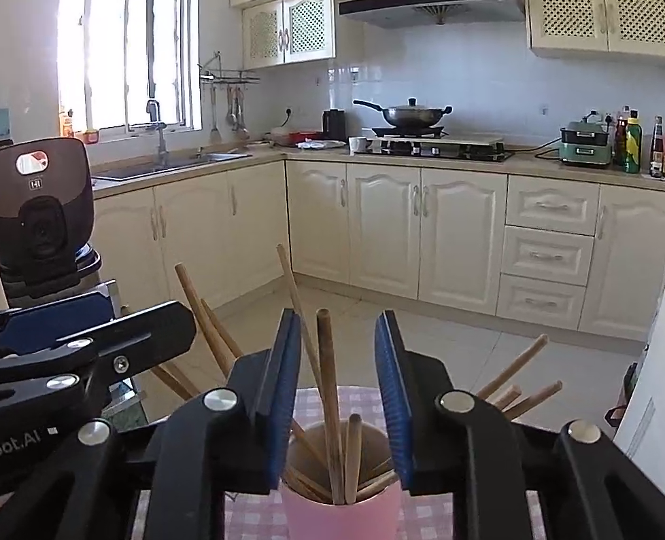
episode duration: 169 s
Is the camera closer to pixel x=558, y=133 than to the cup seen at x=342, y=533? no
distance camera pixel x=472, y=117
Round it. 2.1 m
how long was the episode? 169 s
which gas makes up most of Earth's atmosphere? nitrogen
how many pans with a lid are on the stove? just one
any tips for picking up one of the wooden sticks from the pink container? Grip one stick near its upper end and pull it straight up slowly so the container doesn't tip.
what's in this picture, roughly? A kitchen with cream cabinets, a stove and a sink, seen past black gripper jaws in front of a pink container of wooden sticks on a checked cloth.
